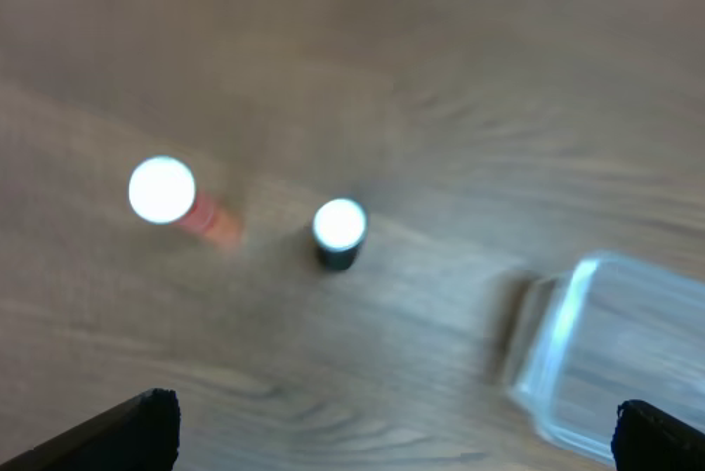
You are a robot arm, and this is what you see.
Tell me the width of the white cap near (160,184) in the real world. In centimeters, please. 3.3
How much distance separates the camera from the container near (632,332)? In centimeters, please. 40.3
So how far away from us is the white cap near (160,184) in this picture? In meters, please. 0.245
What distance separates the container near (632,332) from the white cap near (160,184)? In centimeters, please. 38.8
